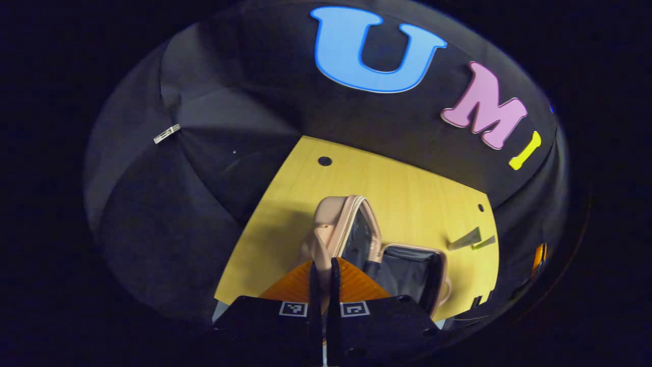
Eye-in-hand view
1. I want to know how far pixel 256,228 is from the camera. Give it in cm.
Maybe 42.8 centimeters.
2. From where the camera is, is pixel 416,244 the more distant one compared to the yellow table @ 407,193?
no
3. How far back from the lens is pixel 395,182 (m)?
0.597 meters, roughly.
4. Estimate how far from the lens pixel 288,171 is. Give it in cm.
Approximately 56.8 centimeters.
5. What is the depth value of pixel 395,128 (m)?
Looks like 0.485 meters.
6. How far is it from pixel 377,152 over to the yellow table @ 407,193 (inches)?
About 8.9 inches.
